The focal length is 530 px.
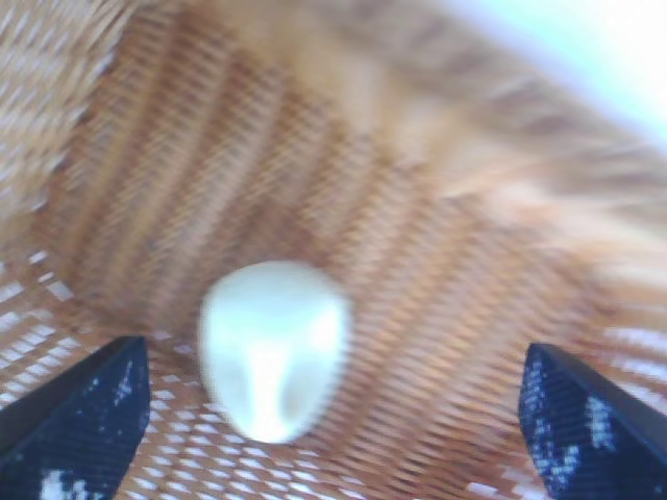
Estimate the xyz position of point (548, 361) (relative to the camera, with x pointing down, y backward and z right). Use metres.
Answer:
(0.025, -0.110, 0.043)

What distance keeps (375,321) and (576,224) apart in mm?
83

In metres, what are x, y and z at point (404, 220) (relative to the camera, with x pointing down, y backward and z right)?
(-0.007, -0.201, 0.026)

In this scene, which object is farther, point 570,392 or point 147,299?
point 147,299

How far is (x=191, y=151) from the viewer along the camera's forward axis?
7.94 inches

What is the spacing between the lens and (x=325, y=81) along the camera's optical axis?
19.1cm

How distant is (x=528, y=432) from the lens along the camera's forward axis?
11.8 cm

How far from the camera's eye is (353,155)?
0.647ft

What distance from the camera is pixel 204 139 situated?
20.0 centimetres

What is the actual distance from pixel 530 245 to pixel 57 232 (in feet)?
0.599

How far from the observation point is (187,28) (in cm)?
19.1

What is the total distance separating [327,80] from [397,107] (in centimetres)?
2.7

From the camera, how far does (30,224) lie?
21.2cm

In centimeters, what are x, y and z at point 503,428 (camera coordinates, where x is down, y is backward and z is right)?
(7.6, -21.5, 6.7)

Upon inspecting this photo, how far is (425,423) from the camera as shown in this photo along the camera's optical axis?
0.217m

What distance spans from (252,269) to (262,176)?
3.6cm

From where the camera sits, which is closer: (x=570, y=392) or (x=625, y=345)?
(x=570, y=392)

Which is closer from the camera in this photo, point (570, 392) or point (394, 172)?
point (570, 392)

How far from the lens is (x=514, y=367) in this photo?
0.209 meters

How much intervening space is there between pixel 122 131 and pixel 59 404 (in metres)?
0.137

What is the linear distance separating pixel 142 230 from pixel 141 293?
0.084 ft
